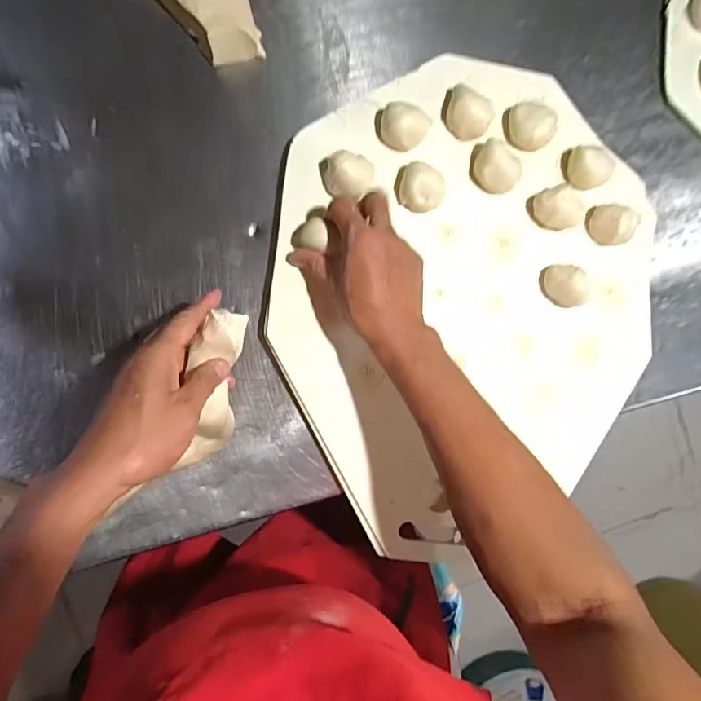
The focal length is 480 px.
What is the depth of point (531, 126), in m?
0.486
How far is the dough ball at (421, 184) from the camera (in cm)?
48.5
